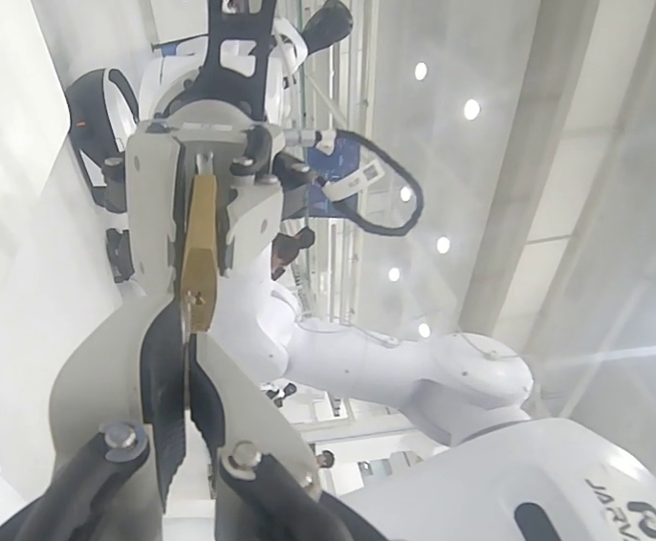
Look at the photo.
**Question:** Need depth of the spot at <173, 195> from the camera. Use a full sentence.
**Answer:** From the lens, the spot at <173, 195> is about 14.4 cm away.

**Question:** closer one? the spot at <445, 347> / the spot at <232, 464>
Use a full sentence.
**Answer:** Between the spot at <445, 347> and the spot at <232, 464>, the one more in the foreground is the spot at <232, 464>.

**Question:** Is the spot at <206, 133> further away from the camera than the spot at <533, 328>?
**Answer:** No.

